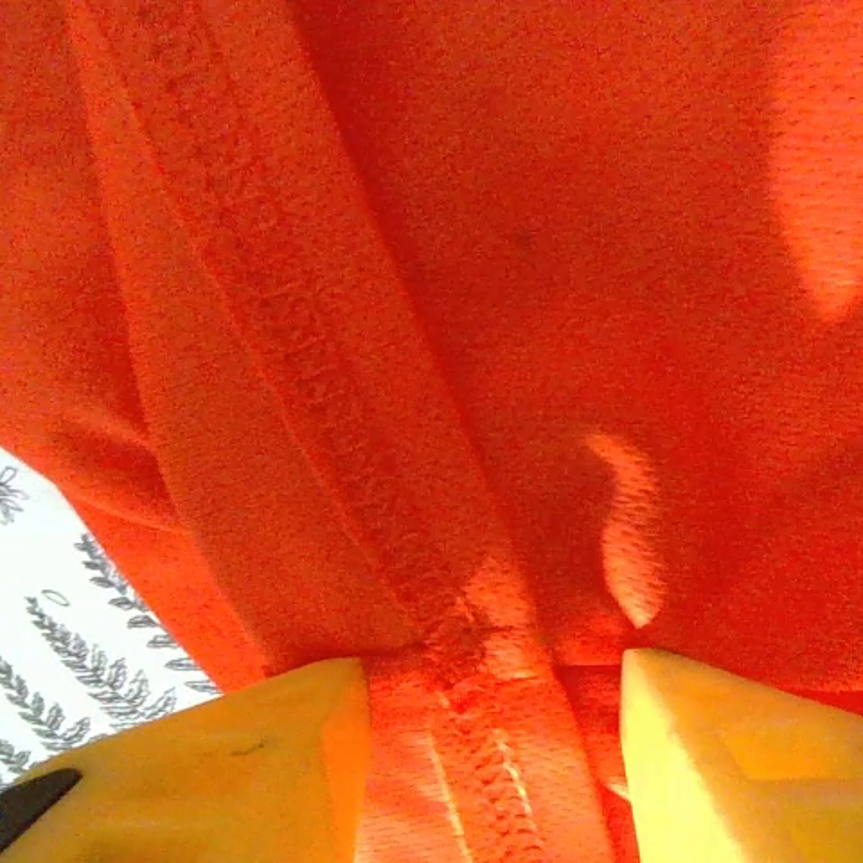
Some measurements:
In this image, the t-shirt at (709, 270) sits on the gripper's right.
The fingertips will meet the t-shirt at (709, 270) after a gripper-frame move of 2.3 cm right, 5.4 cm up and 0.8 cm forward.
